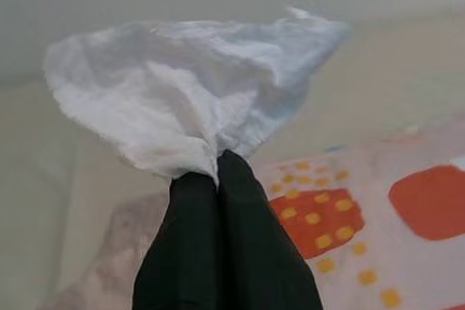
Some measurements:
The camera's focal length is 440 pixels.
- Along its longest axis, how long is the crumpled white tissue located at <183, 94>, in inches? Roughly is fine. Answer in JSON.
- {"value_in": 3}
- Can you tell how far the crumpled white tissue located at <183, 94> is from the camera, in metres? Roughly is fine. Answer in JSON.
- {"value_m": 0.11}
